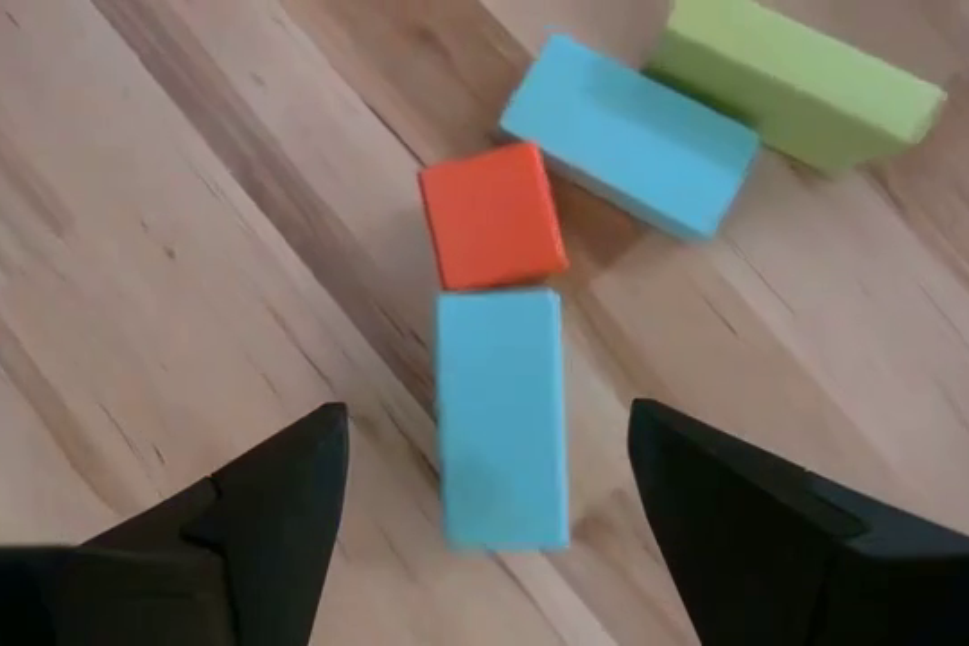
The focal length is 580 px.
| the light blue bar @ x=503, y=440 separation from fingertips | 26 millimeters |
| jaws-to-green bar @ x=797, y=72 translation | right 69 millimeters; up 63 millimeters; forward 45 millimeters |
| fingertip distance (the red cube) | 54 millimeters |
